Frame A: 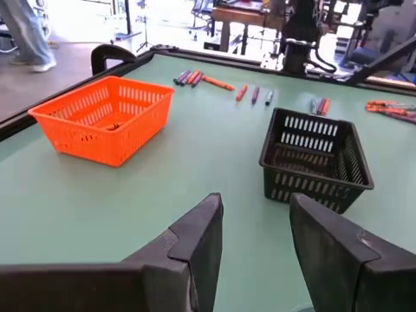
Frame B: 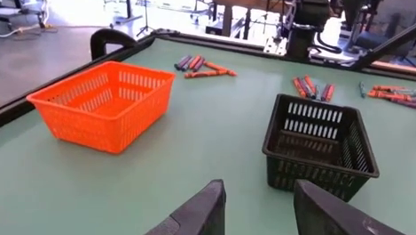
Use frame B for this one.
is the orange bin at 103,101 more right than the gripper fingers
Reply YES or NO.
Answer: NO
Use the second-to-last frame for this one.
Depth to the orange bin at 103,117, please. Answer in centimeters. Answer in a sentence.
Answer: The estimated depth of the orange bin at 103,117 from the camera is 45.0 cm.
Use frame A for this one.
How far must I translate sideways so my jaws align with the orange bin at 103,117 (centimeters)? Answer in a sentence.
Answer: The left/right displacement of the orange bin at 103,117 relative to the tool tip is 21.6 cm to the left.
